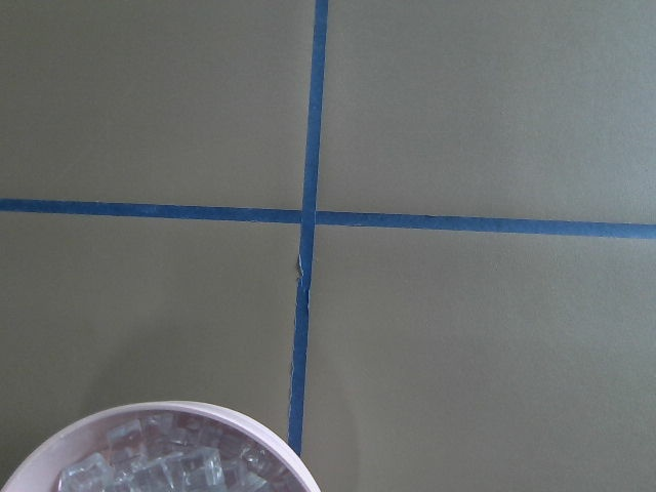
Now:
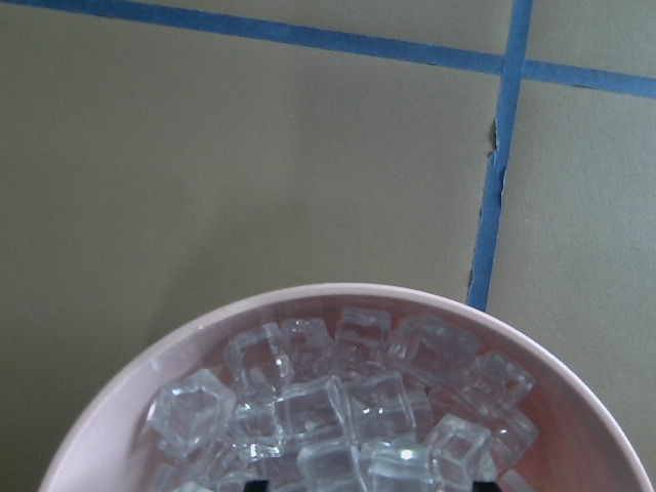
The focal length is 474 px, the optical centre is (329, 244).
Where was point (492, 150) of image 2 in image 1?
[299, 276]
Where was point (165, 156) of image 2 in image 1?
[80, 302]
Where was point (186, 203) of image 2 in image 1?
[95, 333]
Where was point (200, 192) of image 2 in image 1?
[104, 324]
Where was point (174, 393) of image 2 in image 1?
[69, 474]
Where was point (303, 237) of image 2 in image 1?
[175, 349]
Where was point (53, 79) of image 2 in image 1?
[5, 257]
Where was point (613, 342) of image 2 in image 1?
[397, 406]
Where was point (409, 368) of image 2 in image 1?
[213, 445]
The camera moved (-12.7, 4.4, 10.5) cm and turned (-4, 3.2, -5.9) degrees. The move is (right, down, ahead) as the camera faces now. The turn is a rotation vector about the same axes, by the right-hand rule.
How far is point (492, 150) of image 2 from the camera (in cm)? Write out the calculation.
Same point in image 1: (299, 276)
Lens distortion: small
Without the rotation = (299, 276) rotated by (4, -3.2, 5.9) degrees = (271, 238)
Disparity in x = 271 - 492 = -221 px
Pixels from centre = 271 - 329 = -58 px
Depth = (focal length · move right - pixels from centre · move ahead) / disparity = (474 · (-12.7) - (-58) · 10.5) / (-221) = (-6019.8 - (-609)) / (-221) = -5410.8 / (-221) = 24.5 cm
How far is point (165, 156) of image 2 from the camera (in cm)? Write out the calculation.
Same point in image 1: (80, 302)
Lens distortion: small
Without the rotation = (80, 302) rotated by (4, -3.2, 5.9) degrees = (43, 242)
Disparity in x = 43 - 165 = -122 px
Pixels from centre = 43 - 329 = -286 px
Depth = (focal length · move right - pixels from centre · move ahead) / disparity = (474 · (-12.7) - (-286) · 10.5) / (-122) = (-6019.8 - (-3003)) / (-122) = -3016.8 / (-122) = 24.7 cm
